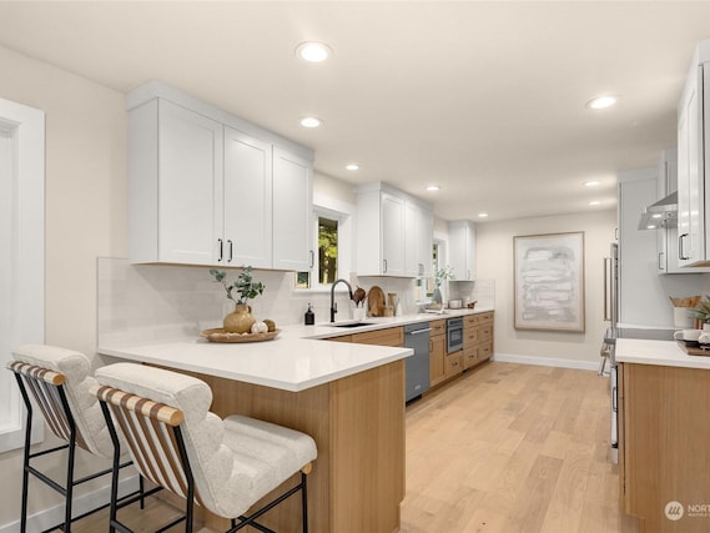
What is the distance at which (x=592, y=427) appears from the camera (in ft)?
11.8

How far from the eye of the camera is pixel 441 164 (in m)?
3.87

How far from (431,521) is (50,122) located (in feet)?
9.48

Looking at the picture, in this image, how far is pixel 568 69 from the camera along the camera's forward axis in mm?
2163

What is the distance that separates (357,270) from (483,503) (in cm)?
262

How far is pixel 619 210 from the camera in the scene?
3.89 meters

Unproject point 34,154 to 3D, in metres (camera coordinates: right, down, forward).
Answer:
(-1.60, -0.56, 2.08)

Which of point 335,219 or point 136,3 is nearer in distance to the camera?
point 136,3

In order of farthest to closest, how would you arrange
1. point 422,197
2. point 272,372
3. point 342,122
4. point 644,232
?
point 422,197
point 644,232
point 342,122
point 272,372

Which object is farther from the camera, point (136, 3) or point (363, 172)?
point (363, 172)

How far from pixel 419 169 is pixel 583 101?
169 cm

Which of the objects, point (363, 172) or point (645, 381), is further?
point (363, 172)

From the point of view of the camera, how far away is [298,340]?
2675mm

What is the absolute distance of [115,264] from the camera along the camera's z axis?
240 cm

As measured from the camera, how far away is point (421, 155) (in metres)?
3.61

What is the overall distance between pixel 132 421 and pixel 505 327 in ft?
20.7

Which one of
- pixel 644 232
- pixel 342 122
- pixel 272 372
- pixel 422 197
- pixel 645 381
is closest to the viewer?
pixel 272 372

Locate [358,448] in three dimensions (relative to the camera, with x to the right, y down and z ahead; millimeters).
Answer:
(17, 806, 1824)

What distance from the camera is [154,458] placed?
136cm

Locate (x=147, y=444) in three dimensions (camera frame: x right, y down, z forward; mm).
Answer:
(-670, 577, 1339)

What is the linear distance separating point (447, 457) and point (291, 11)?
9.51ft

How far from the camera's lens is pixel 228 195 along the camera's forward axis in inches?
107

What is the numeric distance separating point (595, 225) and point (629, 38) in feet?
15.7
